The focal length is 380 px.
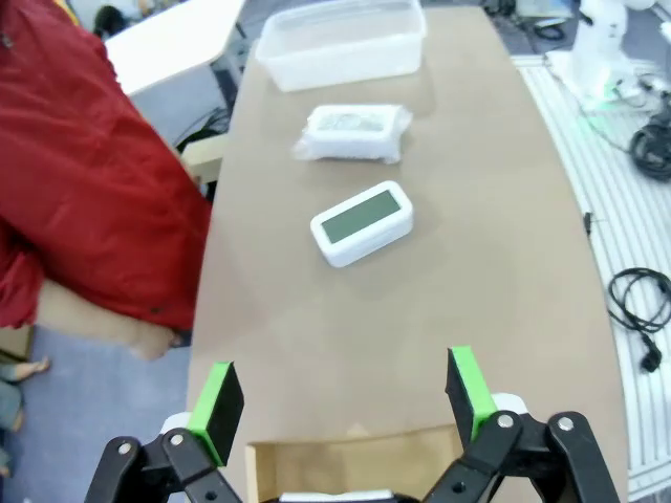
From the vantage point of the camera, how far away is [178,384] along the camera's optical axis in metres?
1.500

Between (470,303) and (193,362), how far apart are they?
0.400 meters

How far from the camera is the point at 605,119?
0.710 metres

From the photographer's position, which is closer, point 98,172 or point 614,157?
point 98,172

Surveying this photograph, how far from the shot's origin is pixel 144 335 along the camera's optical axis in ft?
2.186

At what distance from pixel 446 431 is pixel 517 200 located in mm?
347

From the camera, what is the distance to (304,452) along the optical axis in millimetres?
438

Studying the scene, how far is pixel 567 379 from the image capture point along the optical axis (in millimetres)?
407

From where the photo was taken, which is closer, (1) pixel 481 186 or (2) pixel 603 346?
(2) pixel 603 346

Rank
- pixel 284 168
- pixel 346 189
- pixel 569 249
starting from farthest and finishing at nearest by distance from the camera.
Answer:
pixel 284 168
pixel 346 189
pixel 569 249

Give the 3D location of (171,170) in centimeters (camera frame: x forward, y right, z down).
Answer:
(65.5, -31.3, -16.4)

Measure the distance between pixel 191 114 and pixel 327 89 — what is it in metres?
1.906

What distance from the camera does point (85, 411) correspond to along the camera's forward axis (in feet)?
4.941

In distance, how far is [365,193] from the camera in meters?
0.534

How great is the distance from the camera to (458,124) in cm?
61.3

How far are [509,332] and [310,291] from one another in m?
0.275

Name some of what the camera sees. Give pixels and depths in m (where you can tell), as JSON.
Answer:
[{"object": "clear plastic tub", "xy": [342, 65]}, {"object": "plastic-wrapped clock", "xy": [352, 133], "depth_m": 0.577}]

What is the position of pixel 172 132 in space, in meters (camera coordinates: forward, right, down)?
(2.219, -1.076, -0.811)
